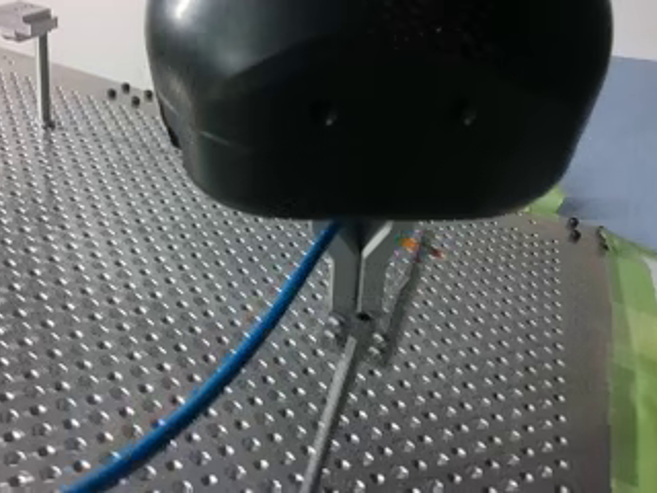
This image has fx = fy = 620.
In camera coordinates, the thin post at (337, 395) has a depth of 0.271 metres.
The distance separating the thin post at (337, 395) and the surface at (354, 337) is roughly 0.036 metres.
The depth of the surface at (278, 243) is 0.518 metres.
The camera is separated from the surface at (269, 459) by 0.329 metres.
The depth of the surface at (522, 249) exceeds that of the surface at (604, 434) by 0.198 metres.
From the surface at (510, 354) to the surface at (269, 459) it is 0.207 metres.
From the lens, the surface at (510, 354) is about 0.452 metres away.
